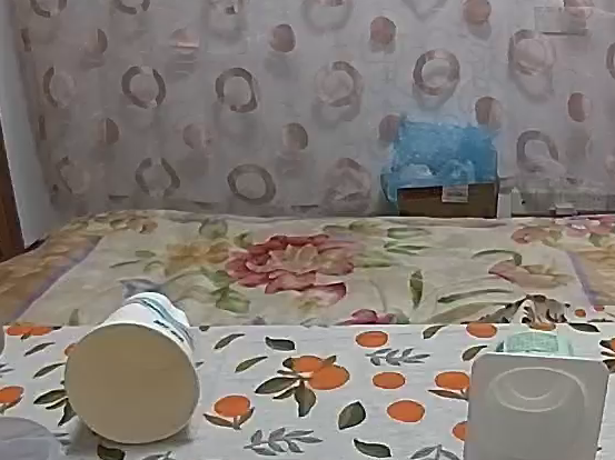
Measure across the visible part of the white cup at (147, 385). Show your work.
Real size ≈ 7.0 cm
Edge pixels: (98, 325), (182, 427)
Size in the image = sqrt((182 - 98)^2 + (427 - 325)^2) = 132 px
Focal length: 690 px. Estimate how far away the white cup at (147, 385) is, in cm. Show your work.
Distance = focal length * real size / size in the image = 690 * 7.0 / 132 = 36.6 cm
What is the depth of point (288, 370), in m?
0.419
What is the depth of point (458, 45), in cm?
196.1
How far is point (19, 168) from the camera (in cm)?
241.0
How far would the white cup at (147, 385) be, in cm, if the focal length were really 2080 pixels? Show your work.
Distance = focal length * real size / size in the image = 2080 * 7.0 / 132 = 110.3 cm
